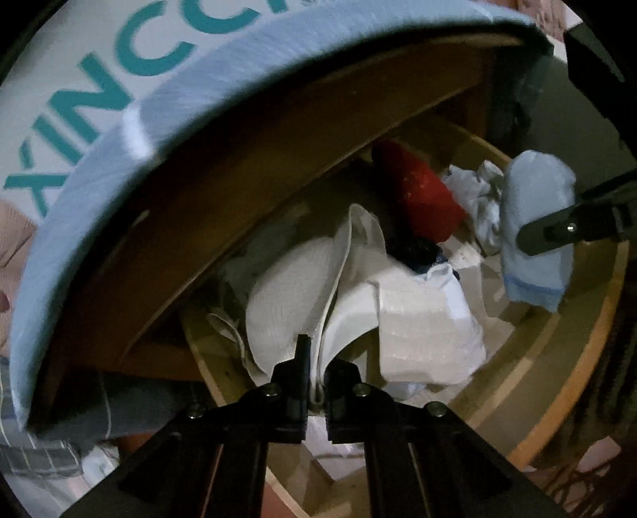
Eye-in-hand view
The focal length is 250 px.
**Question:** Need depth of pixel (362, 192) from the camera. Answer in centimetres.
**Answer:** Around 29.3 centimetres.

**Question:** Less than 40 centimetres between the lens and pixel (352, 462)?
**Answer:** Yep.

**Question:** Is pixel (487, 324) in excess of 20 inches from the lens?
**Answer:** Nope.

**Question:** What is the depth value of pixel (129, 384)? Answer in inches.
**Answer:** Around 6.0 inches.

